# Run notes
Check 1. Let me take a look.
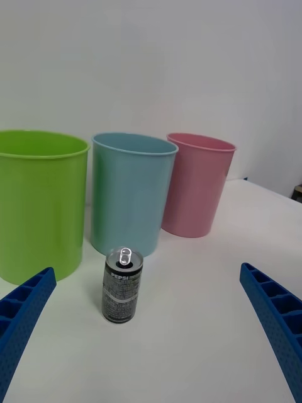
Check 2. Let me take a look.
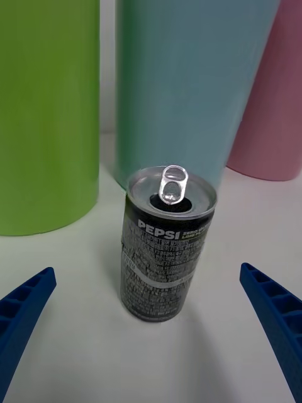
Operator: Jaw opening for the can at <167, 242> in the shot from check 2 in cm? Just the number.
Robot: 5.0
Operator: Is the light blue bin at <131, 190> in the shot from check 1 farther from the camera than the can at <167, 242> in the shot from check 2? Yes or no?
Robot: yes
